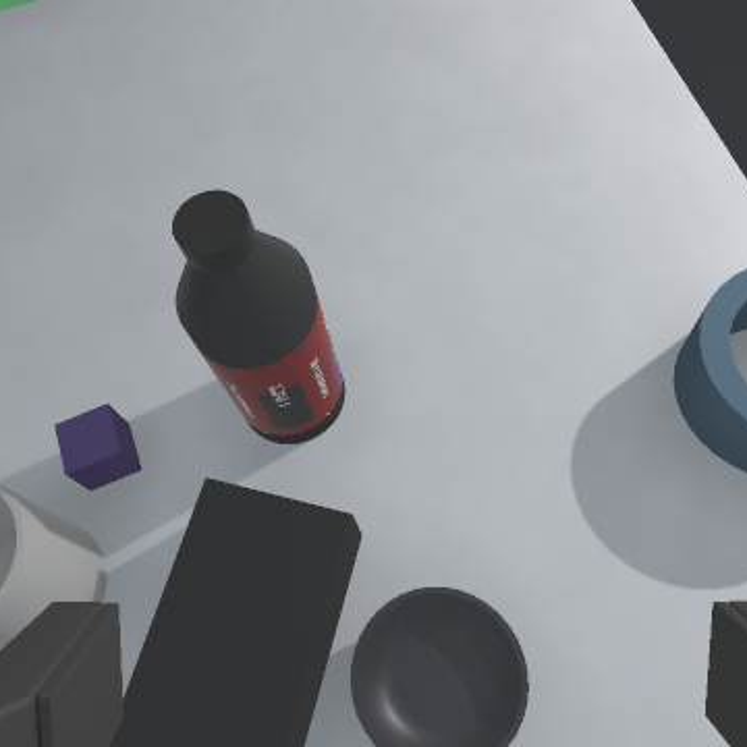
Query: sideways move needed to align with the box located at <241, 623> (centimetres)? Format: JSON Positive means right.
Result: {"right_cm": -5.9}
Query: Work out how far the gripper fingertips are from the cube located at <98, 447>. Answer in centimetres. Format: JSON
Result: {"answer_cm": 32.3}
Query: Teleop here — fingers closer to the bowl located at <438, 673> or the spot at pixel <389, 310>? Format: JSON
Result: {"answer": "bowl located at <438, 673>"}
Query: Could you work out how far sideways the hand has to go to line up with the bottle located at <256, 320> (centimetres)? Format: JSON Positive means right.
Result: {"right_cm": -4.9}
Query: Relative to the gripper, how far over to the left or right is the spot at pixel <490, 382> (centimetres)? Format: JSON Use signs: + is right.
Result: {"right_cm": 7.0}
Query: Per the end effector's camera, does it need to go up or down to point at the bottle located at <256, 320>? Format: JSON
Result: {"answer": "up"}
